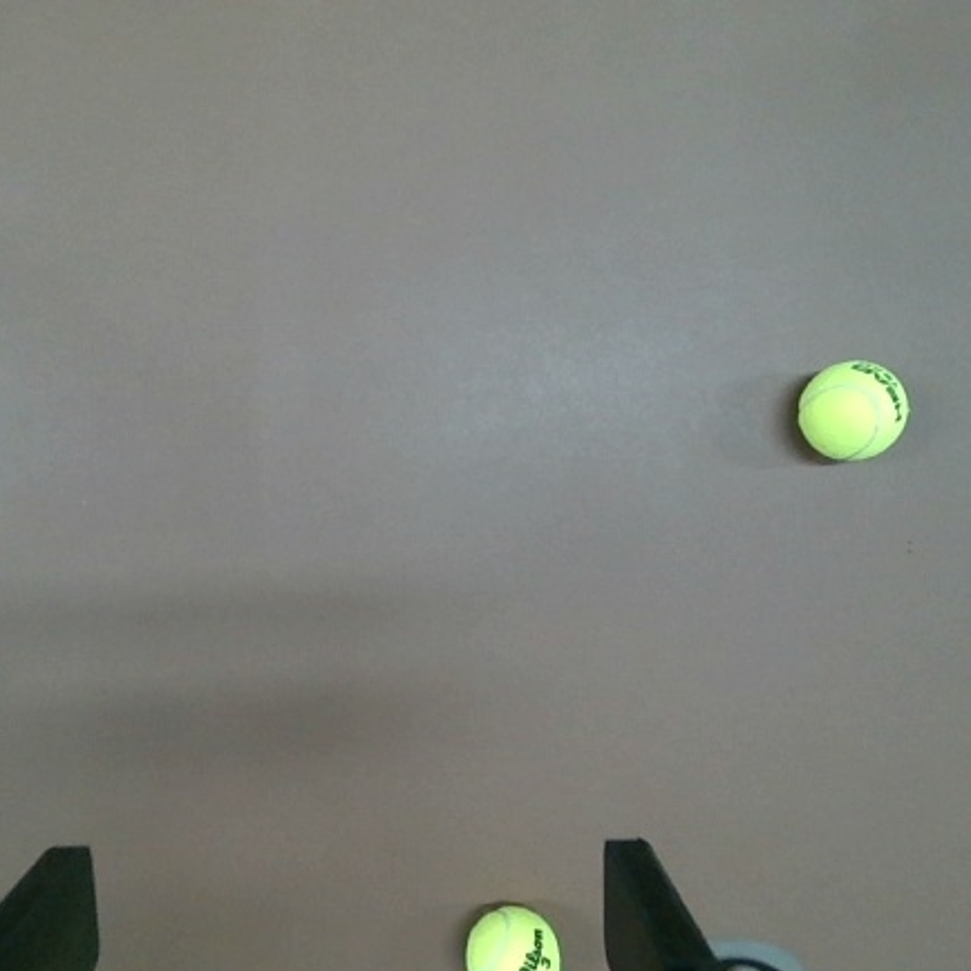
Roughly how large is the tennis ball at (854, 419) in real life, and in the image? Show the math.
Physical span ≈ 6.5 cm
Edges: (854, 361), (854, 459)
Apparent span = 459 - 361 = 98 px
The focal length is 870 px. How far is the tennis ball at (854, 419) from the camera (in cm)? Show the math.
Depth = focal length · physical span / apparent span = 870 · 6.5 / 98 = 57.7 cm
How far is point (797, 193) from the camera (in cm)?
60.2
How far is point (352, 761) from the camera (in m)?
0.652
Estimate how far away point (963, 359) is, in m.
0.609
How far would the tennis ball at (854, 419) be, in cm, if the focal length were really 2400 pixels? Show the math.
Depth = focal length · physical span / apparent span = 2400 · 6.5 / 98 = 159.2 cm
